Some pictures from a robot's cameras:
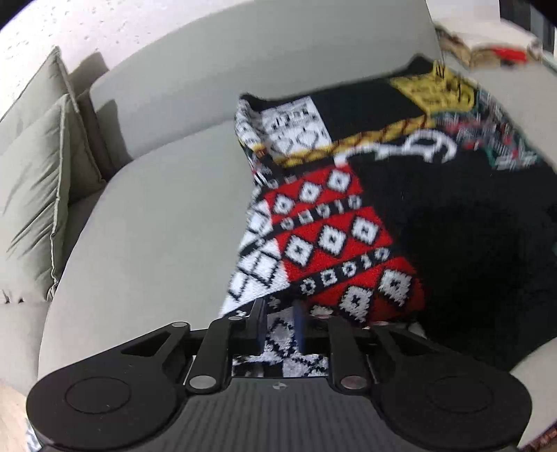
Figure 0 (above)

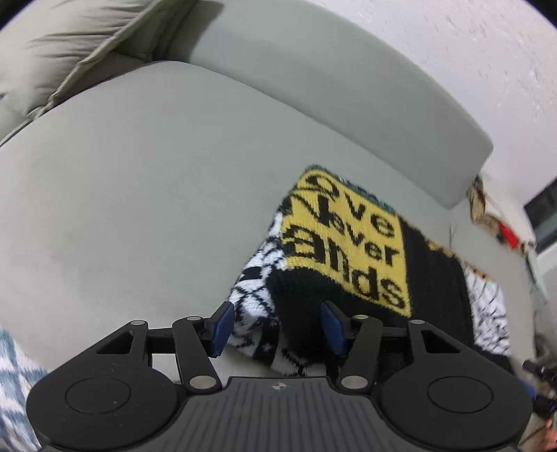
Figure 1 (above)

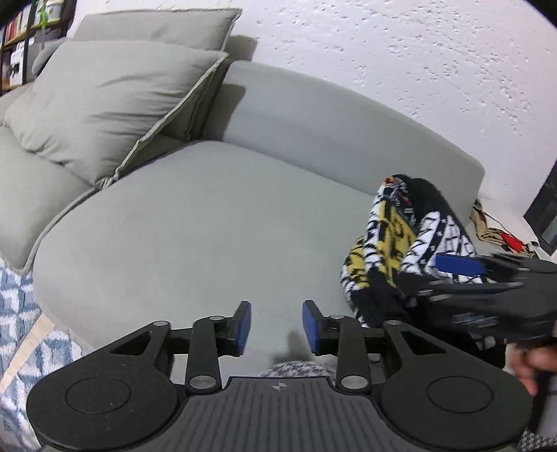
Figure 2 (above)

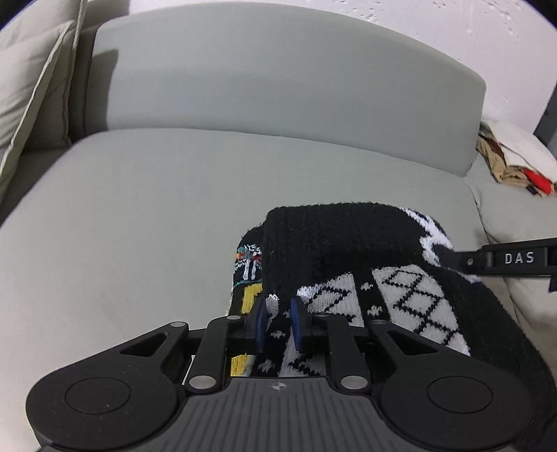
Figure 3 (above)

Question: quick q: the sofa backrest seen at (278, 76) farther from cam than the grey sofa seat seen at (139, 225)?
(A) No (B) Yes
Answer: B

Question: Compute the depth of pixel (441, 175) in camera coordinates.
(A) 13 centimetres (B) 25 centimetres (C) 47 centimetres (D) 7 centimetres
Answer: C

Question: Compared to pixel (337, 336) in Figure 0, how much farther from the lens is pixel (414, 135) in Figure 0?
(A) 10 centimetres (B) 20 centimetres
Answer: B

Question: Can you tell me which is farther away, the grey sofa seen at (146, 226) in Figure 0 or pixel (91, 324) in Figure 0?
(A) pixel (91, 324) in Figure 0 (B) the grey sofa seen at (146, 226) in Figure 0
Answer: B

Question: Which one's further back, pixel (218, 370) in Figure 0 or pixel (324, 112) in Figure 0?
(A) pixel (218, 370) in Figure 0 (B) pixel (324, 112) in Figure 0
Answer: B

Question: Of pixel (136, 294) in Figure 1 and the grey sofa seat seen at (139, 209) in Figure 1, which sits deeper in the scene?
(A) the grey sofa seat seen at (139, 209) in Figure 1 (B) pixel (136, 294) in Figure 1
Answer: A

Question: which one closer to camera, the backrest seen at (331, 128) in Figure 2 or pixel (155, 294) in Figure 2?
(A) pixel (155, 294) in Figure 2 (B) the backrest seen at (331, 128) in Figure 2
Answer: A

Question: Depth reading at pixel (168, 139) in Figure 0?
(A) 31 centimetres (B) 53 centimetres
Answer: B

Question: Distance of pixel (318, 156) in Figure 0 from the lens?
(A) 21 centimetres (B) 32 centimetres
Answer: B

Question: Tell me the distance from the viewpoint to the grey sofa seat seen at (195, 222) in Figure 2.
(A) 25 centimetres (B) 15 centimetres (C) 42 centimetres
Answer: C

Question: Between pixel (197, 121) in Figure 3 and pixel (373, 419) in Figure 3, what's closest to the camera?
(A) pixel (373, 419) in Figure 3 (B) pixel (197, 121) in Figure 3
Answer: A

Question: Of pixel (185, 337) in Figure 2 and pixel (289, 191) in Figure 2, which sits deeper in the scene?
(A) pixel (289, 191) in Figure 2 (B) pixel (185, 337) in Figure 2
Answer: A

